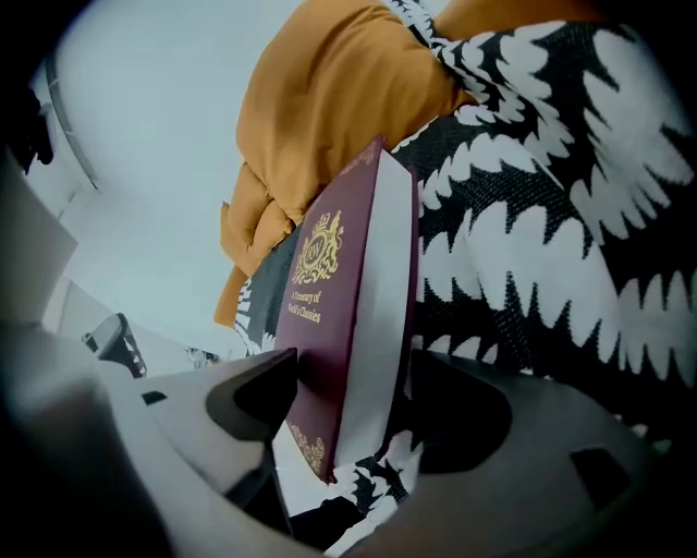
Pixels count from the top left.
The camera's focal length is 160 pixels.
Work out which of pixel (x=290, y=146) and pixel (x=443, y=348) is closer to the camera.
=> pixel (x=443, y=348)
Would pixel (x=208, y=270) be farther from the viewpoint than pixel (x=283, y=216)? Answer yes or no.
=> Yes
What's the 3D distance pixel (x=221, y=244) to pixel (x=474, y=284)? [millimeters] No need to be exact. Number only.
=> 1418
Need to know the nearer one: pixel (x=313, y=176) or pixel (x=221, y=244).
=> pixel (x=313, y=176)
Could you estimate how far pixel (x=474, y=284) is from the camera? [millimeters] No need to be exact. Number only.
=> 74
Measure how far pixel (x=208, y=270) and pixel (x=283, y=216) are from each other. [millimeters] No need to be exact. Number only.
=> 1294
